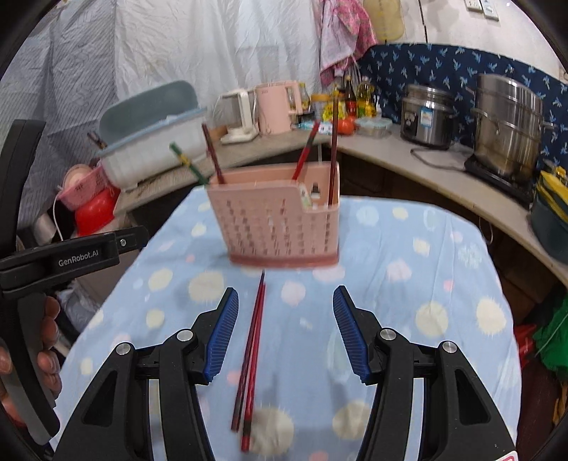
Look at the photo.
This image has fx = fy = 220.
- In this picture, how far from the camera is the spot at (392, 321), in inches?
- It's about 9.7in away.
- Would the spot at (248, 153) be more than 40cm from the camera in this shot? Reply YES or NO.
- YES.
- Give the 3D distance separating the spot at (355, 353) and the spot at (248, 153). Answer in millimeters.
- Somewhere around 713mm.
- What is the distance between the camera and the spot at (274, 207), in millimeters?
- Estimated at 287mm.
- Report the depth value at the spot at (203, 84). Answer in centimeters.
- Estimated at 74.3cm.
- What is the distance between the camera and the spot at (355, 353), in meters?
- I'd say 0.077m.
